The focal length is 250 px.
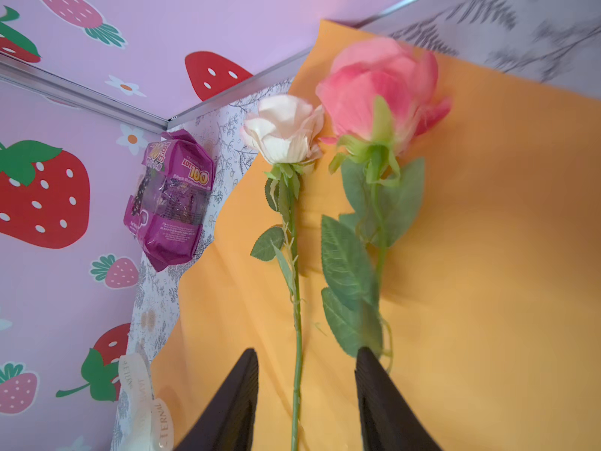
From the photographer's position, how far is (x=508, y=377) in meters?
0.129

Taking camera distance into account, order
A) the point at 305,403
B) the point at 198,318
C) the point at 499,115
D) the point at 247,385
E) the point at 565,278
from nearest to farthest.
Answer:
the point at 247,385
the point at 565,278
the point at 499,115
the point at 305,403
the point at 198,318

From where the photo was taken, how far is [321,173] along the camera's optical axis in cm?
23.1

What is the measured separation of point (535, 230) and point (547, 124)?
5.2 centimetres

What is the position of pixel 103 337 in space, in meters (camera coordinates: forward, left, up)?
(0.573, 0.430, -0.229)

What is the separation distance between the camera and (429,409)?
151 mm

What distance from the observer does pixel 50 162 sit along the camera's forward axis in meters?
0.489

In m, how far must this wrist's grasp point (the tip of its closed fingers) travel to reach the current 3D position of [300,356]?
0.134

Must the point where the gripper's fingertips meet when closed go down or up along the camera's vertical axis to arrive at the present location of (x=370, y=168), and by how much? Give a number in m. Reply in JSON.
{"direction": "up", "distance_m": 0.080}

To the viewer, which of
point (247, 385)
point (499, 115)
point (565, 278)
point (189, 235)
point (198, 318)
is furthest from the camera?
point (189, 235)

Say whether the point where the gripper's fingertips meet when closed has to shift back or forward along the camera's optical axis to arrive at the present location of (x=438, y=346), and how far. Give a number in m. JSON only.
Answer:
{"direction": "forward", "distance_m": 0.056}

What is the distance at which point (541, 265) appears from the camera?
0.124 m

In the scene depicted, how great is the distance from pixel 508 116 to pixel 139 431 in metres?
0.567

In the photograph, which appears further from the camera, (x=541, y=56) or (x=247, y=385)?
(x=541, y=56)

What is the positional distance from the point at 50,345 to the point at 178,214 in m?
0.428

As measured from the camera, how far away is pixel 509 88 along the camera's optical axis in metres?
0.140

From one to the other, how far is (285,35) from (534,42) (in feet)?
0.743

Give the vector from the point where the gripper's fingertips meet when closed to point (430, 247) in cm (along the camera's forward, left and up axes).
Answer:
(6.5, -8.1, 3.6)

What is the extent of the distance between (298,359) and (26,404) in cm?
61.9

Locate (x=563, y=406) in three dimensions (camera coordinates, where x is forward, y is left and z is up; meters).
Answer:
(0.115, -0.121, -0.078)

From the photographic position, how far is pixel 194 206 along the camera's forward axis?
0.362 meters

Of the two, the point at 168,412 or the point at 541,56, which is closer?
the point at 541,56

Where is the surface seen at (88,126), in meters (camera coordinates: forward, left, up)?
(0.523, 0.431, 0.189)

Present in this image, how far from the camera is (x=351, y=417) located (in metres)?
0.185

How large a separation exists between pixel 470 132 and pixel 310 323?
7.01 inches

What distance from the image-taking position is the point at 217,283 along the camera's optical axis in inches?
12.88

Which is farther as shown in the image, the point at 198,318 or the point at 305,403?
the point at 198,318
